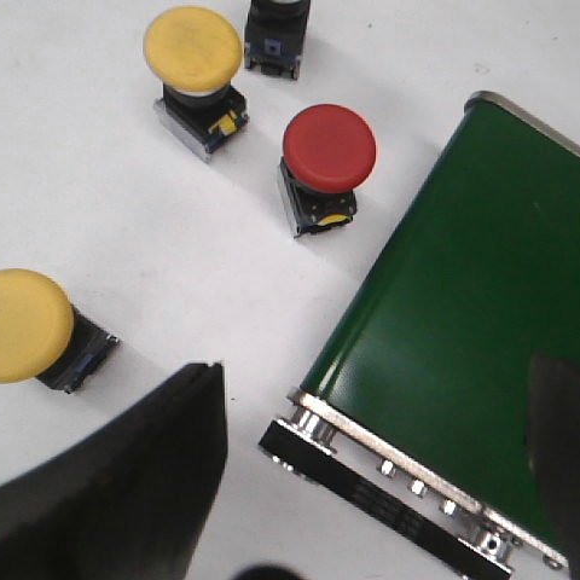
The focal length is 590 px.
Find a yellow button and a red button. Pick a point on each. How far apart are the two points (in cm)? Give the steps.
Yellow button: at (30, 311), depth ≈ 20.0 cm
Red button: at (329, 144), depth ≈ 23.9 cm
Offset in the image plane ≈ 11.6 cm
Depth offset = 23.9 − 20.0 = 3.9 cm
Straight-line distance = √(offset in the image plane² + depth offset²) = √(11.6² + 3.9²) = 12.2 cm
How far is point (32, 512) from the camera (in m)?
0.063
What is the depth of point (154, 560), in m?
0.085
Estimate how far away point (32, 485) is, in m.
0.069
